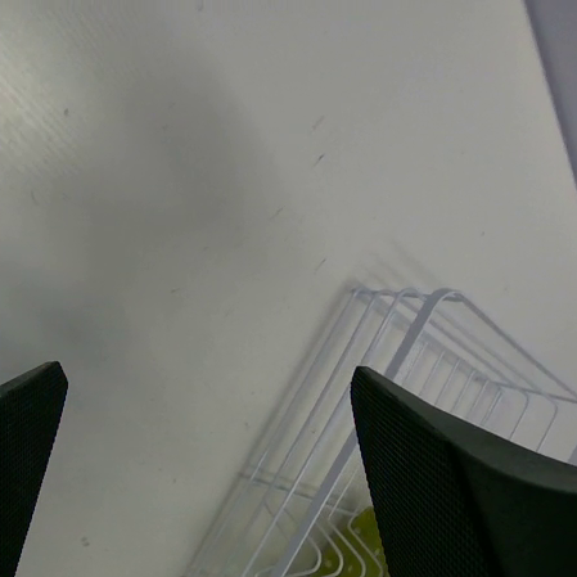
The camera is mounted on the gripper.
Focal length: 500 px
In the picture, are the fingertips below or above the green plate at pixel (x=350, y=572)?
In the picture, the fingertips are above the green plate at pixel (x=350, y=572).

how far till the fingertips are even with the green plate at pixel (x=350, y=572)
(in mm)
Approximately 37 mm.

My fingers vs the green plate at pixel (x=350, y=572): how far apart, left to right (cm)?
Roughly 13.0 cm right.

